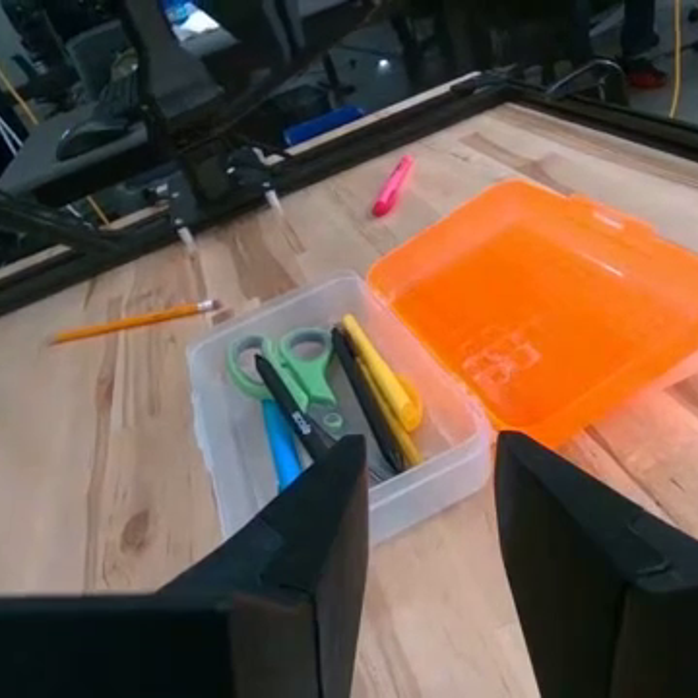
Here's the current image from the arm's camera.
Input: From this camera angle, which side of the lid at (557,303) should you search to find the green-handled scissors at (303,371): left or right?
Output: Left.
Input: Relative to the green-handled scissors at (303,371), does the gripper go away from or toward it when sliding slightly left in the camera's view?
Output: Toward.
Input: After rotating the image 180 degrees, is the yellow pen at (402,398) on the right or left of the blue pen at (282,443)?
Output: Left.
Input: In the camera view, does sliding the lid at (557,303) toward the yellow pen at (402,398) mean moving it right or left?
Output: Left.
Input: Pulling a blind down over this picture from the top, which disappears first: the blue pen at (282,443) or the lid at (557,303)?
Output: The lid.
